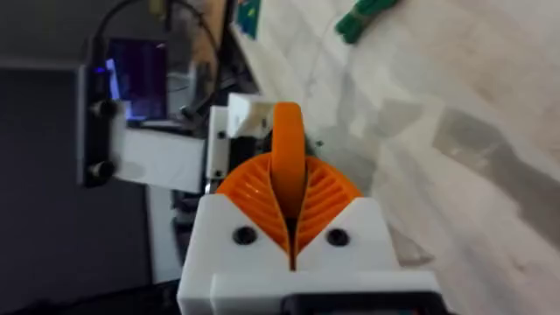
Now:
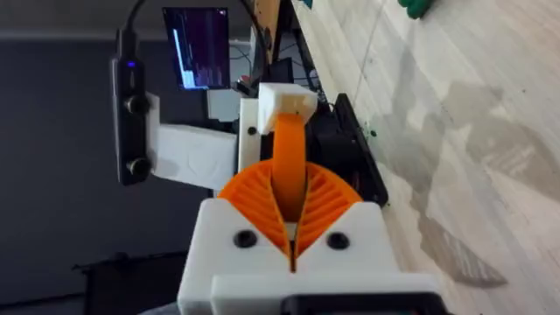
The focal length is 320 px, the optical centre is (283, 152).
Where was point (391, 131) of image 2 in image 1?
[336, 140]
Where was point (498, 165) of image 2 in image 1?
[425, 159]
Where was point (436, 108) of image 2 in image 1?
[374, 119]
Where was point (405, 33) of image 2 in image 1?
[344, 58]
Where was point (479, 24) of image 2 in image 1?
[402, 48]
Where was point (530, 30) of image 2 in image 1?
[439, 51]
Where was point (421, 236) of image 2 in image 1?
hidden
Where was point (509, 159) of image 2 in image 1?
[433, 153]
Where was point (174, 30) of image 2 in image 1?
[109, 59]
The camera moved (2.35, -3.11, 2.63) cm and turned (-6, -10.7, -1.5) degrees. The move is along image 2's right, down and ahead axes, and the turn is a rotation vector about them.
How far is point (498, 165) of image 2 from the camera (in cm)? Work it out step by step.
Same point in image 1: (425, 159)
Lens distortion: small
With the camera's turn undone = (425, 159) rotated by (6, 10.7, 1.5) degrees = (505, 129)
Shift in y = 129 - 165 = -36 px
Pixels from centre = 129 - 152 = -23 px
Depth = (focal length * move down - pixels from centre * move ahead) / shift = (320 * (-3.11) - (-23) * 2.63) / (-36) = (-995.2 - (-60.49)) / (-36) = -934.71 / (-36) = 26.0 cm
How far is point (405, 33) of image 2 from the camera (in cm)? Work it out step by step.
Same point in image 1: (344, 58)
Lens distortion: small
With the camera's turn undone = (344, 58) rotated by (6, 10.7, 1.5) degrees = (416, 16)
Shift in y = 16 - 33 = -17 px
Pixels from centre = 16 - 152 = -136 px
Depth = (focal length * move down - pixels from centre * move ahead) / shift = (320 * (-3.11) - (-136) * 2.63) / (-17) = (-995.2 - (-357.68)) / (-17) = -637.52 / (-17) = 37.5 cm
